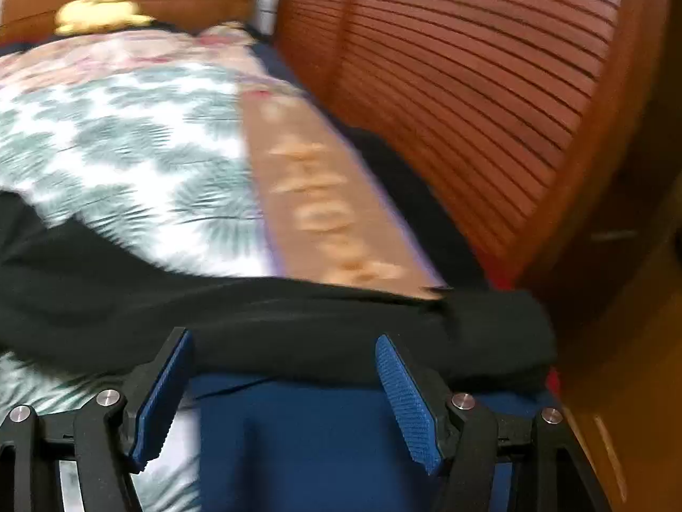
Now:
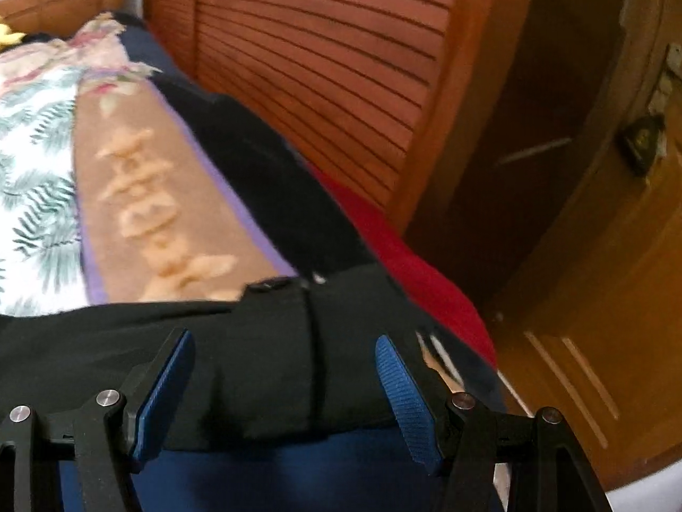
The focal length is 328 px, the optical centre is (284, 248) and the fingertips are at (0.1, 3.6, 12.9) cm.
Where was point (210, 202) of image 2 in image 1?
[383, 220]
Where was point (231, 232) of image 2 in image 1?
[401, 248]
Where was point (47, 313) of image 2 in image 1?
[221, 275]
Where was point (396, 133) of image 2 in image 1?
[520, 201]
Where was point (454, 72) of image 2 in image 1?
[579, 161]
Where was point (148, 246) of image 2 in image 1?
[327, 241]
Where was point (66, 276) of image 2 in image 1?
[244, 247]
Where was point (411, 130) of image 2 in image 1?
[533, 201]
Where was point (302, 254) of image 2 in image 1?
[455, 279]
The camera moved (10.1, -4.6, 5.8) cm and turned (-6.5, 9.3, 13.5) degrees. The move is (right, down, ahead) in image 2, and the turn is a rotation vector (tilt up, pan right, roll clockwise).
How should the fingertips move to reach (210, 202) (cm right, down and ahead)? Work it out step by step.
Match in image 1: (383, 220)
Lens distortion: small
Without the rotation = (383, 220) rotated by (6.5, -9.3, -13.5) degrees = (316, 168)
Disparity in x = 316 - 210 = 106 px
Pixels from centre = 316 - 284 = 32 px
Depth = (focal length · move right - pixels from centre · move ahead) / disparity = (328 · 10.1 - 32 · 5.8) / 106 = (3312.8 - 185.6) / 106 = 3127.2 / 106 = 29.5 cm
Right of the camera ≈ -6.8 cm
Down from the camera ≈ -4.3 cm
Offset = (right, down, depth) - fingertips = (-6.8, -4.3, 29.5) - (0.1, 3.6, 12.9) = (-6.9, -7.9, 16.6) cm
Between the fingers? no
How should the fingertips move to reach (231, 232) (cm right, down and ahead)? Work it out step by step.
Match in image 1: (401, 248)
Lens distortion: small
Without the rotation = (401, 248) rotated by (6.5, -9.3, -13.5) degrees = (338, 191)
Disparity in x = 338 - 231 = 107 px
Pixels from centre = 338 - 284 = 54 px
Depth = (focal length · move right - pixels from centre · move ahead) / disparity = (328 · 10.1 - 54 · 5.8) / 107 = (3312.8 - 313.2) / 107 = 2999.6 / 107 = 28.0 cm
Right of the camera = (x - centre x) · depth / focal length = (231 - 284) · 28.0 / 328 = -4.5 cm
Down from the camera = (y - centre y) · depth / focal length = (232 - 248) · 28.0 / 328 = -1.4 cm
Offset = (right, down, depth) - fingertips = (-4.5, -1.4, 28.0) - (0.1, 3.6, 12.9) = (-4.6, -5.0, 15.1) cm
Between the fingers? no
